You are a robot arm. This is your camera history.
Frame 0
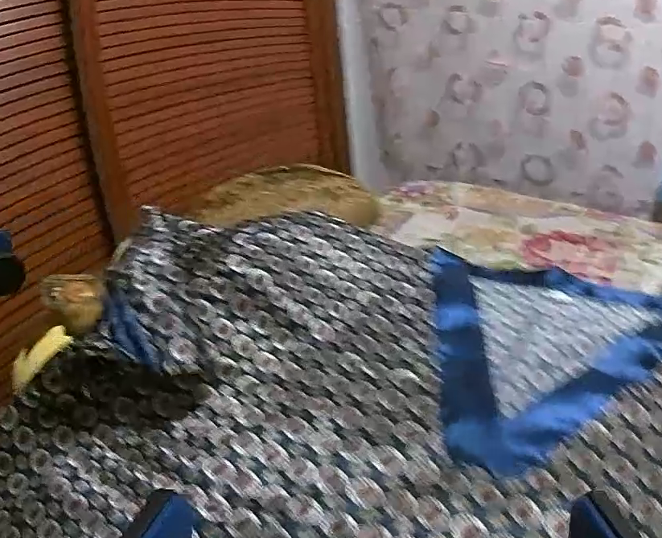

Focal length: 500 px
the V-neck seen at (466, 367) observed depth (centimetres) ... 30.7
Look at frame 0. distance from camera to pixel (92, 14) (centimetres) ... 74.0
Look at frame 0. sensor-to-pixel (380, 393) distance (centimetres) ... 29.5
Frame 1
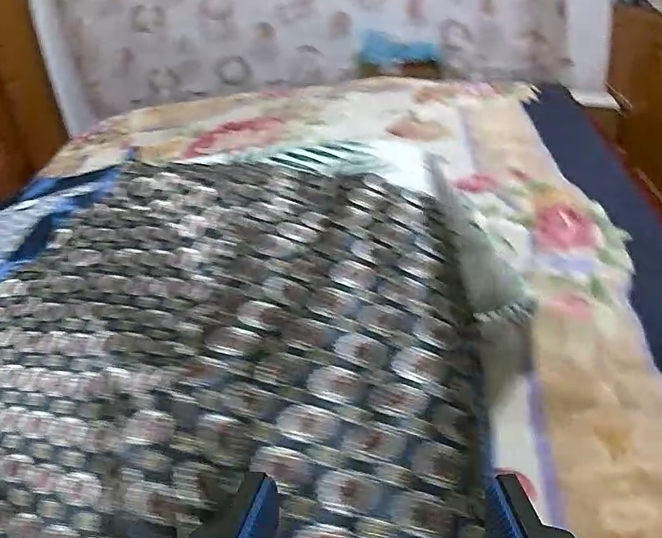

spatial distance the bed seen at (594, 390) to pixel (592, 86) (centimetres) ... 181.4
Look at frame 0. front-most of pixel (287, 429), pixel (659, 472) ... pixel (659, 472)
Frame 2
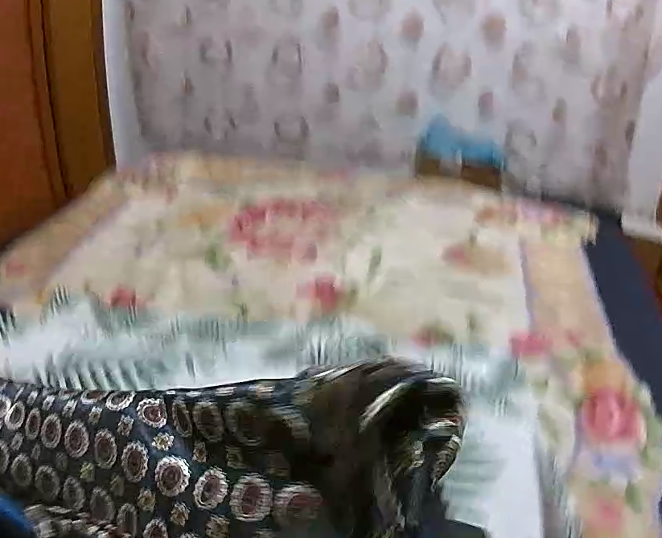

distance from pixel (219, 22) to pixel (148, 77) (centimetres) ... 40.7
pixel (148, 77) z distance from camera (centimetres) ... 199.2
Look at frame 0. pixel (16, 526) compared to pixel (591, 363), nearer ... pixel (16, 526)
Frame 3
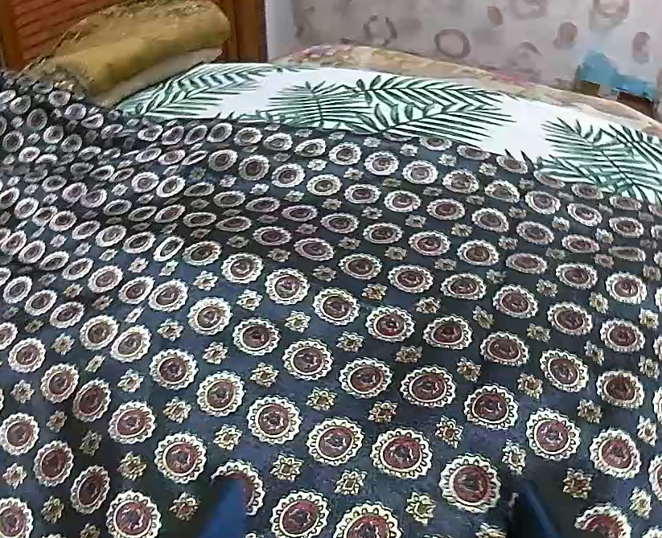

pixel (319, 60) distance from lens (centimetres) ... 142.8
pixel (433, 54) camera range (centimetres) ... 195.3
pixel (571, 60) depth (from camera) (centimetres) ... 168.5
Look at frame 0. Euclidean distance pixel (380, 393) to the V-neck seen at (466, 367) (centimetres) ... 6.0
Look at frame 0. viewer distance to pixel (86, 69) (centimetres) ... 76.1
